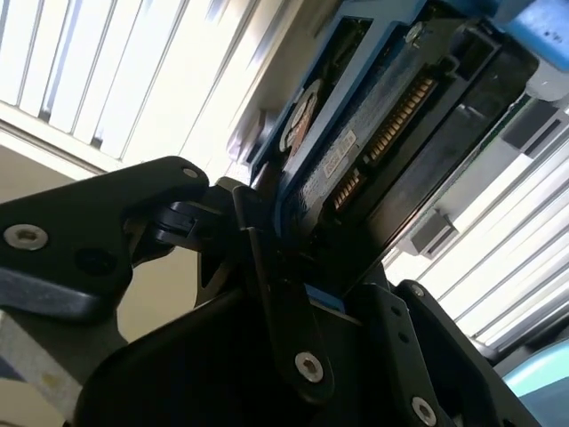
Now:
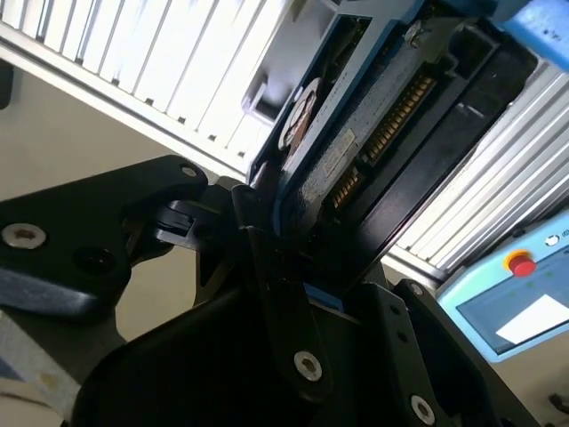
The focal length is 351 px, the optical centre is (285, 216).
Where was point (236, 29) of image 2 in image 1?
[217, 41]
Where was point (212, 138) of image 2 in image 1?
hidden
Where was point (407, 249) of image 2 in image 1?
hidden
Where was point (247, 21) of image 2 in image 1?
[234, 29]
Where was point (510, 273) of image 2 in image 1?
out of view
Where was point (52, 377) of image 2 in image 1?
on the gripper
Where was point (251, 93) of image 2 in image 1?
[241, 133]
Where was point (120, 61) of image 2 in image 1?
[48, 88]
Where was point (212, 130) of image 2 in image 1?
hidden
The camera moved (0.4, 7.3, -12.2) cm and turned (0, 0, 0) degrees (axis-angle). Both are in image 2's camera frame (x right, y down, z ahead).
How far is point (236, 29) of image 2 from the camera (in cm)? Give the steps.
Same point in image 1: (217, 41)
Lens distortion: small
Without the rotation = (217, 41) rotated by (0, 0, 0) degrees = (217, 41)
Disparity in x = 217 - 236 = -19 px
Pixels from centre = 217 - 285 = -68 px
Depth = (focal length * move right - pixels from centre * move ahead) / disparity = (351 * 0.4 - (-68) * (-12.2)) / (-19) = (140.4 - 829.6) / (-19) = -689.2 / (-19) = 36.3 cm
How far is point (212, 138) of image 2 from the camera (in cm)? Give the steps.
Same point in image 1: hidden, so can't triangulate
Estimated depth ≈ 42.7 cm
